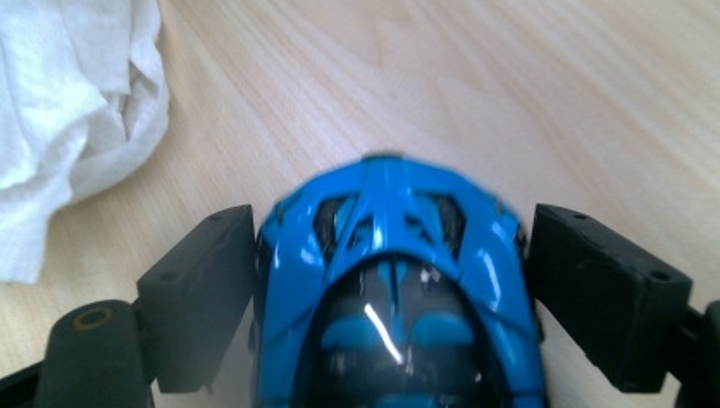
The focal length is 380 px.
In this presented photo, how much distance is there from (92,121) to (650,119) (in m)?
0.18

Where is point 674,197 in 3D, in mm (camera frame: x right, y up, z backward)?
(99, 2, -117)

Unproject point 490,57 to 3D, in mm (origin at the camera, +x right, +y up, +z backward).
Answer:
(48, 54, -138)

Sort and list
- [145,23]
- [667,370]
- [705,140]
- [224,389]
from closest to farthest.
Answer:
[667,370] → [224,389] → [705,140] → [145,23]

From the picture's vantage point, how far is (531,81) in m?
0.13

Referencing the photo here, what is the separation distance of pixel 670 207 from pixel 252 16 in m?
0.16

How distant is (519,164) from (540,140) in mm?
12

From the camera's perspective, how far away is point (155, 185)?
12.5 centimetres

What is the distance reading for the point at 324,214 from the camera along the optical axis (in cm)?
7.6

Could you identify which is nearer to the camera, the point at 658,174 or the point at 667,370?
the point at 667,370

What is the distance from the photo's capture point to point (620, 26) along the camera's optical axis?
14.1 centimetres

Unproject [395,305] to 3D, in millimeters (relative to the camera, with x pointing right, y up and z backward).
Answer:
(6, -18, -68)

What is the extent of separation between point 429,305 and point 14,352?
0.402 feet

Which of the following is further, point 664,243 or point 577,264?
point 664,243

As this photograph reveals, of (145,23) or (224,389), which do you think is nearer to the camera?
(224,389)

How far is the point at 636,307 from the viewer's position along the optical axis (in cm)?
6.2

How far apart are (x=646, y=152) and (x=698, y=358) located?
0.290ft

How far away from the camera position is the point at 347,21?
0.15 metres

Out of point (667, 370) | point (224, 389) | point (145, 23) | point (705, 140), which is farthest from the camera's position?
point (145, 23)

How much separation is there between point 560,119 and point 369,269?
9.8cm

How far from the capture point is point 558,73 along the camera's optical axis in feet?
0.44

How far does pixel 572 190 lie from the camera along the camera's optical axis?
11.9 cm

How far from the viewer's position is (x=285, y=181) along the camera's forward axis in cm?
12.4
